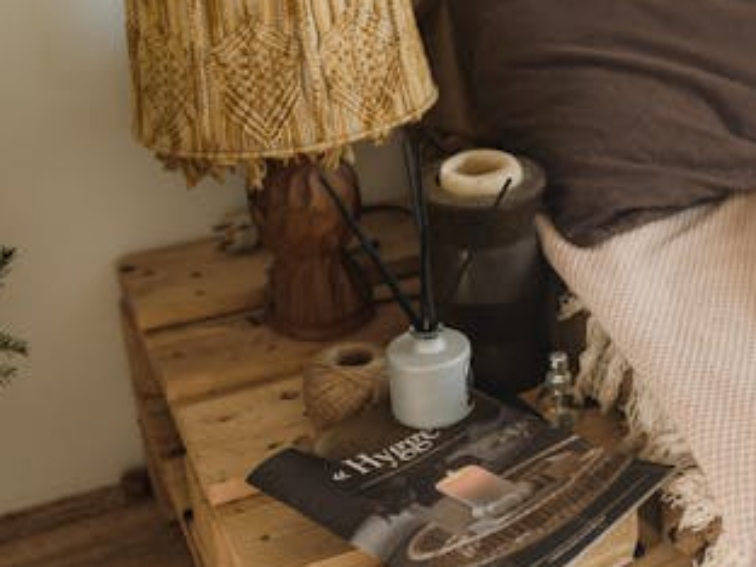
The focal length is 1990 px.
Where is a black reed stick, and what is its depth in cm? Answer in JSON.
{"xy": [422, 233], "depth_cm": 140.3}
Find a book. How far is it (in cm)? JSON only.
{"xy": [468, 505], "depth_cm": 131.2}
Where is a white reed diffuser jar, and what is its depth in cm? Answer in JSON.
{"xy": [430, 376], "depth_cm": 136.7}
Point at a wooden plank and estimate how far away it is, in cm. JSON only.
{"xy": [226, 275], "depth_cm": 163.7}
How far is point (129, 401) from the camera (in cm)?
172.3
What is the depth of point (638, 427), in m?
1.398
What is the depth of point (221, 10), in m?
1.361
